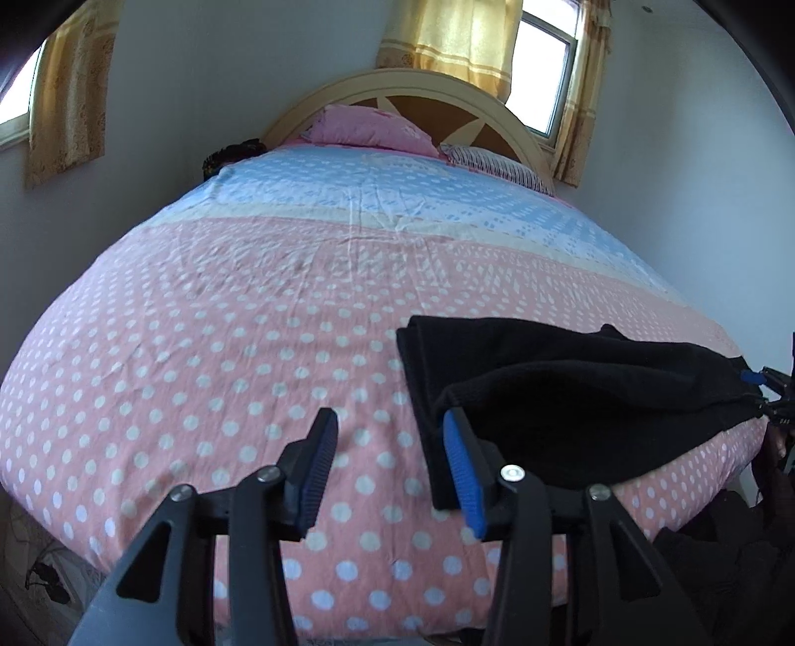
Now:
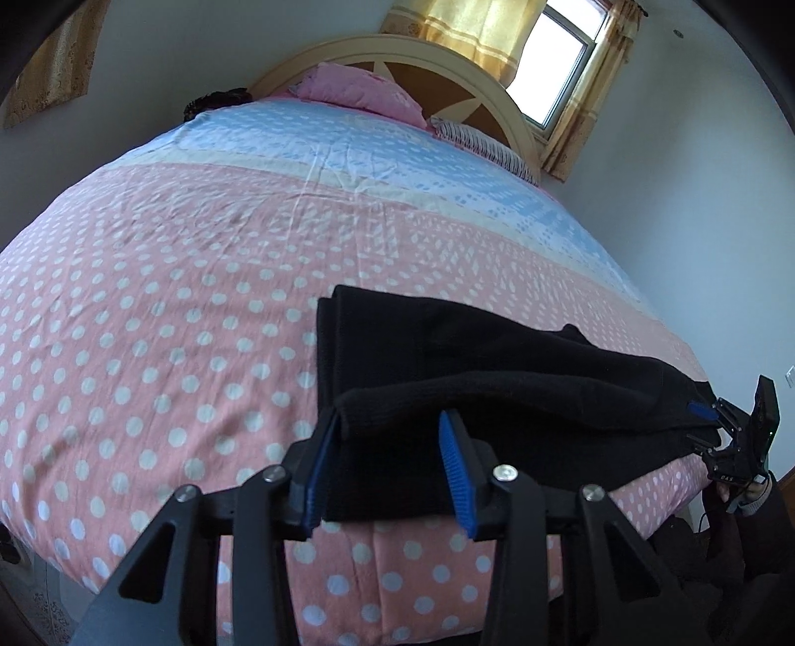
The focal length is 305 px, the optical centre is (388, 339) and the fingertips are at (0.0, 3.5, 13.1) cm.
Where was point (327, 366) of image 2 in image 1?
[419, 385]
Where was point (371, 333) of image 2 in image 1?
[451, 353]
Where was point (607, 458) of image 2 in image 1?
[655, 436]
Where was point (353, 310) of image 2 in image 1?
[432, 336]
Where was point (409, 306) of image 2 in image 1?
[475, 327]
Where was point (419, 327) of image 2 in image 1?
[487, 344]
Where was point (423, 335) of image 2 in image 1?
[491, 350]
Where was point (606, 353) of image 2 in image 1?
[642, 343]
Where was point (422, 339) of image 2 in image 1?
[491, 353]
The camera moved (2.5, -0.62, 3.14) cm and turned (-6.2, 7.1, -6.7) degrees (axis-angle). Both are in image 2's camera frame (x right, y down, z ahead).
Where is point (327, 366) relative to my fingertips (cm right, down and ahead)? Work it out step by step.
Match in image 1: (419, 385)
Lens distortion: small
With the camera's turn undone = (419, 385) rotated by (6.2, -7.1, 6.7) degrees = (377, 353)
Disparity in x = 377 - 327 = 50 px
Pixels from centre = 377 - 388 = -11 px
Depth = (focal length * move right - pixels from centre * move ahead) / disparity = (305 * 2.5 - (-11) * 3.14) / 50 = (762.5 - (-34.54)) / 50 = 797.04 / 50 = 15.9 cm
Right of the camera = (x - centre x) * depth / focal length = (327 - 388) * 15.9 / 305 = -3.2 cm
Down from the camera = (y - centre y) * depth / focal length = (366 - 339) * 15.9 / 305 = 1.4 cm
From the fingertips = (right, down, depth) - fingertips = (-3.2, 1.4, 15.9) - (0.0, 3.5, 13.1) = (-3.2, -2.1, 2.8) cm
Would the fingertips close on that exact spot? no
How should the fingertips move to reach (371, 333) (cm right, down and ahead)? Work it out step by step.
Match in image 1: (451, 353)
Lens distortion: small
With the camera's turn undone = (451, 353) rotated by (6.2, -7.1, 6.7) degrees = (412, 325)
Disparity in x = 412 - 371 = 41 px
Pixels from centre = 412 - 388 = 24 px
Depth = (focal length * move right - pixels from centre * move ahead) / disparity = (305 * 2.5 - 24 * 3.14) / 41 = (762.5 - 75.36) / 41 = 687.14 / 41 = 16.8 cm
Right of the camera = (x - centre x) * depth / focal length = (371 - 388) * 16.8 / 305 = -0.9 cm
Down from the camera = (y - centre y) * depth / focal length = (333 - 339) * 16.8 / 305 = -0.3 cm
From the fingertips = (right, down, depth) - fingertips = (-0.9, -0.3, 16.8) - (0.0, 3.5, 13.1) = (-0.9, -3.8, 3.7) cm
Would the fingertips close on that exact spot? no
